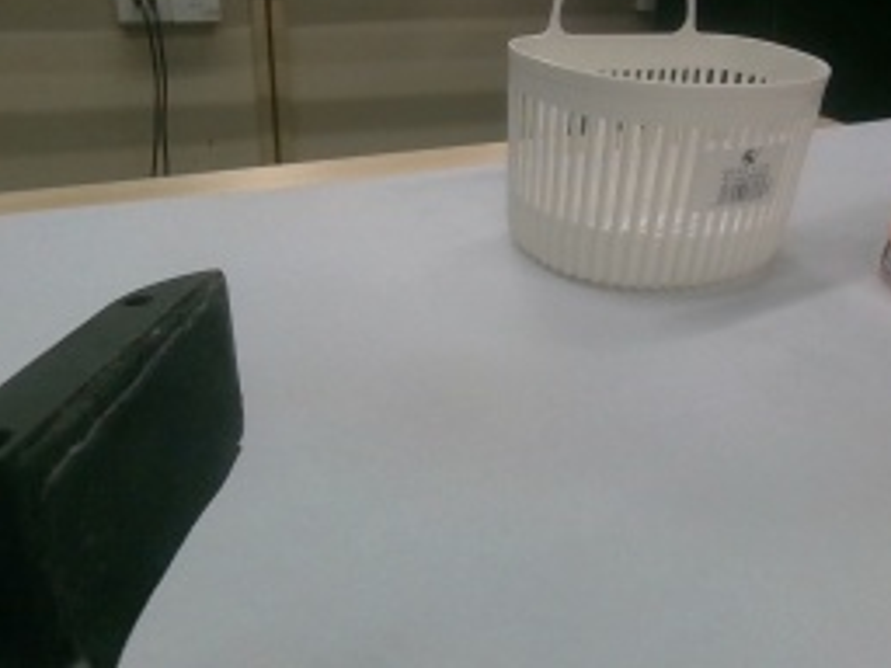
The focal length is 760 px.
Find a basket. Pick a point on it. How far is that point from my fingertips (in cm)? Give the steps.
Where the fingertips would meet: pixel (576, 301), depth ≈ 11.4 cm
Basket: pixel (663, 120), depth ≈ 31.8 cm
Ahead = object depth − fingertip depth = 31.8 − 11.4 = 20.4 cm
Right of the fingertips ≈ 5.4 cm
Down from the fingertips ≈ -6.3 cm
Distance = √(ahead² + right² + down²) = √(20.4² + 5.4² + (-6.3)²) = 22.0 cm
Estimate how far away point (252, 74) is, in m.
1.44
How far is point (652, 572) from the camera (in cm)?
21.1
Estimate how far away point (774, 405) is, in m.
0.28
